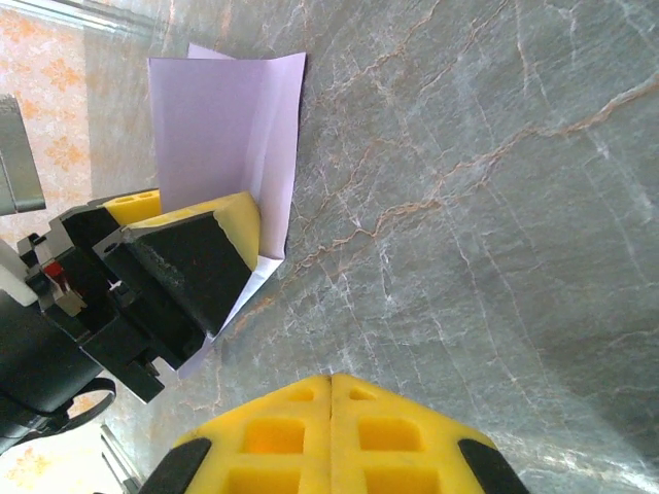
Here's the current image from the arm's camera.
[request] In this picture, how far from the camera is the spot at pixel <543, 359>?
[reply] 10.1cm
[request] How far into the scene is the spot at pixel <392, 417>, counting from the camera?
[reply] 7.1cm
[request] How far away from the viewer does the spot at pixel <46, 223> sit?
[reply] 65.7cm
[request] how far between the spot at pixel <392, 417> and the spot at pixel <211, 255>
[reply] 12.6cm
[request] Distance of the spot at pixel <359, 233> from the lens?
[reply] 15.3cm
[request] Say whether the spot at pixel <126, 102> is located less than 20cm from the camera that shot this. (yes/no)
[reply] No
